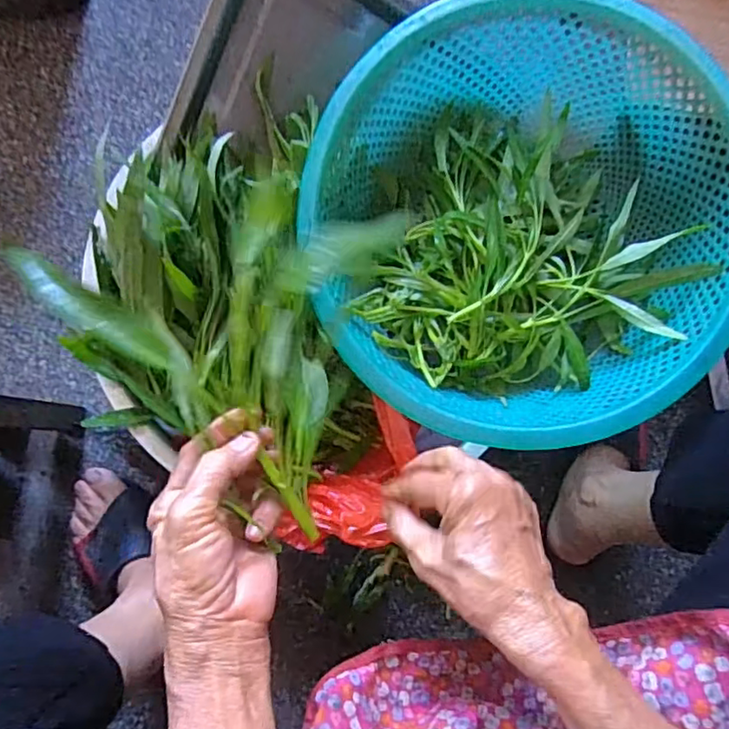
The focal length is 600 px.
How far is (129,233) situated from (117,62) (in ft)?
1.302

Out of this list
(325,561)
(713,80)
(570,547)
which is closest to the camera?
(713,80)

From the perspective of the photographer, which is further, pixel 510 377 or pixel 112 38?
pixel 112 38

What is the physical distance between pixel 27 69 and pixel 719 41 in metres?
0.711

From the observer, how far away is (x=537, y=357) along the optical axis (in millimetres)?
536

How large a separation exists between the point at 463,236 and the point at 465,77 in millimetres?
132

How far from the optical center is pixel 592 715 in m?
0.282

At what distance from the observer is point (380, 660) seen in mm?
402

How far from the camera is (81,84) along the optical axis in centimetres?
71.5

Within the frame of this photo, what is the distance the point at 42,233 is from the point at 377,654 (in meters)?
0.575

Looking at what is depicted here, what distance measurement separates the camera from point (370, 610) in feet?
2.113

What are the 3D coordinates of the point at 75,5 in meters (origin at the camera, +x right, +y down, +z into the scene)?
(-0.322, -0.401, 0.718)

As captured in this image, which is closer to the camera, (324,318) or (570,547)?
(324,318)

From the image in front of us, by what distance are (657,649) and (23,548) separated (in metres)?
0.605

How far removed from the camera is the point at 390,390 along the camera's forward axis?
45.9cm

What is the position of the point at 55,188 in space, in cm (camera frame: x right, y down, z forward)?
(-34.3, -19.4, 70.0)

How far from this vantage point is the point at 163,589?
31.4cm

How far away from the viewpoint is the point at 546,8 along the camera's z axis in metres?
0.464

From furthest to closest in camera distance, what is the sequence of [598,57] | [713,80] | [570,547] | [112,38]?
[112,38] > [570,547] > [598,57] > [713,80]

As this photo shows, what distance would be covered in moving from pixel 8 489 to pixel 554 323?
57.8cm

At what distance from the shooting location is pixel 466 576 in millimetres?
315

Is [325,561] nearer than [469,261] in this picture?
No

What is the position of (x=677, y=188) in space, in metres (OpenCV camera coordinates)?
(0.261, -0.146, 0.495)
